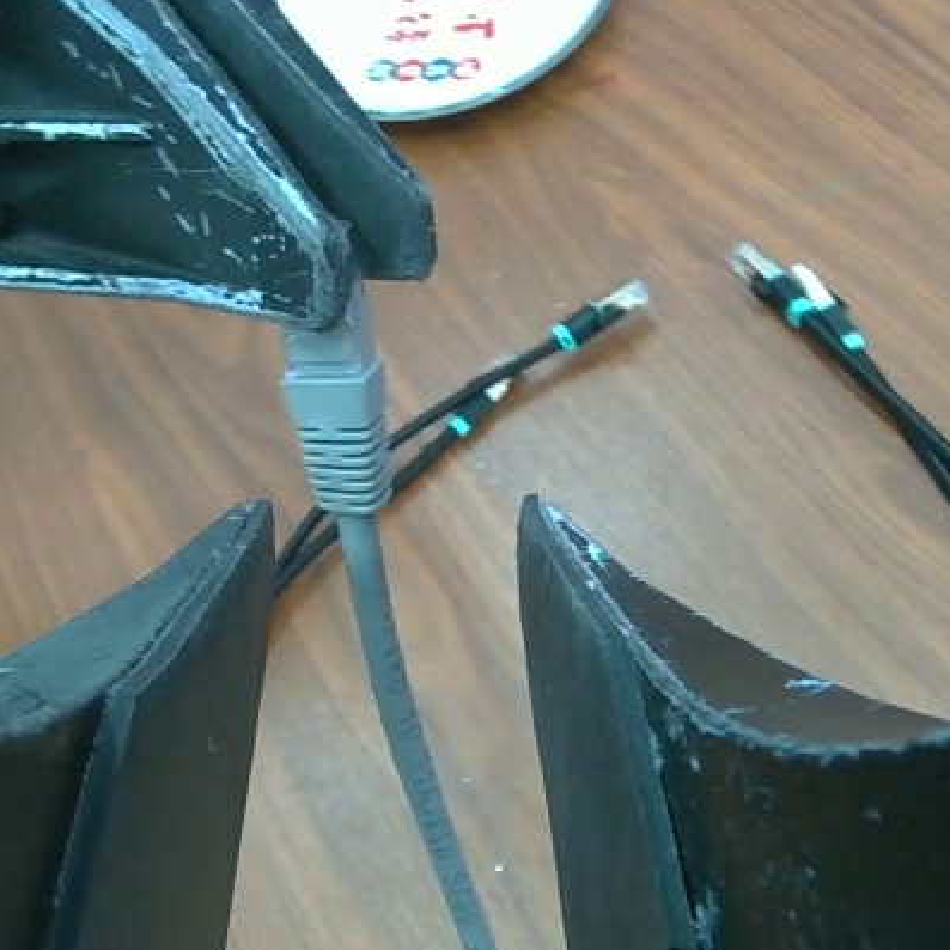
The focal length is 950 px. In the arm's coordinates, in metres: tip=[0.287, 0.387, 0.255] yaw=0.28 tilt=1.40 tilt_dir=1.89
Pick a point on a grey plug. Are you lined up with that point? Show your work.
Grey plug: at (333, 405)
Spot straight below the gripper: (390, 520)
Error right in the image ≈ -0.002 m
Error up in the image ≈ 0.008 m
Image right, in the arm's axes = (cos(yaw), sin(yaw)) = (cos(0.28), sin(0.28)) = (0.961, 0.276)
Image up, in the arm's axes = (-sin(yaw), cos(yaw)) = (-0.276, 0.961)
Move = error right × image right + error up × image up = -0.002 × (0.961, 0.276) + 0.008 × (-0.276, 0.961) = (-0.004, 0.007) m
Target = tip + move = (0.287, 0.387) + (-0.004, 0.007) = (0.283, 0.394) m
Length of the move = √((-0.004)² + 0.007²) = 0.008 m
Lined up (within 0.02 m)? 0.008 < 0.02, so yes
